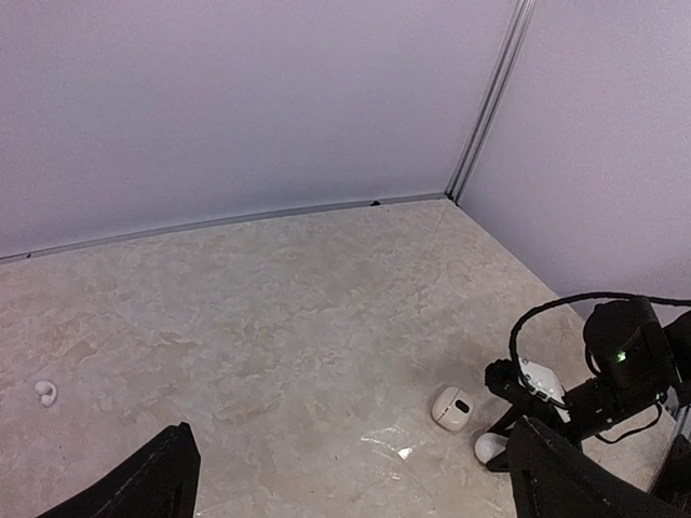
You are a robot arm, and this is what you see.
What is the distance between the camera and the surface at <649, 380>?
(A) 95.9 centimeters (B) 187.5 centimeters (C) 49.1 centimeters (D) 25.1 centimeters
(D) 25.1 centimeters
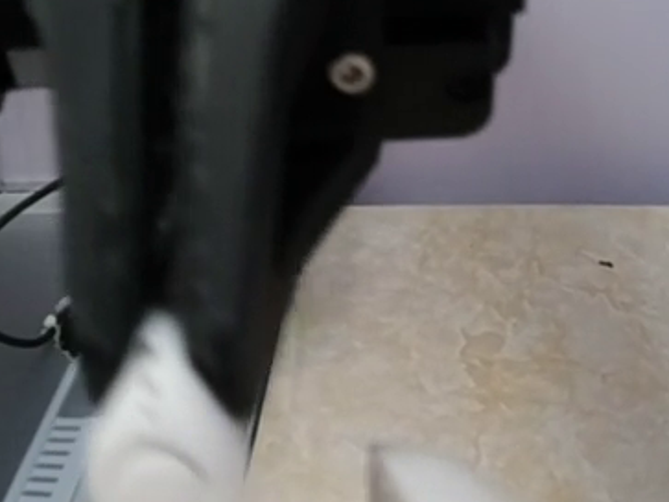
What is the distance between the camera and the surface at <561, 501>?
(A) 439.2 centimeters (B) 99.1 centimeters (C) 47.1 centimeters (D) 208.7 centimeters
(C) 47.1 centimeters
